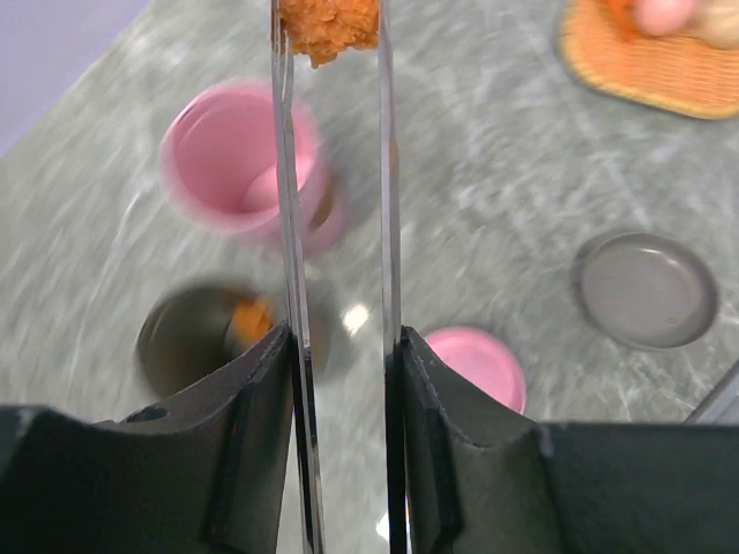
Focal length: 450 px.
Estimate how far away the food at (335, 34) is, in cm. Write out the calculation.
Physical size ≈ 2.8 cm
Edges: (288, 34), (377, 34)
Apparent size = 377 − 288 = 89 px
Depth = focal length × physical size ÷ apparent size = 450 × 2.8 ÷ 89 = 14.2 cm
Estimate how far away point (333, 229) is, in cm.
42.8
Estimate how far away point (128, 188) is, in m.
0.484
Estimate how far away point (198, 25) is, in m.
0.500
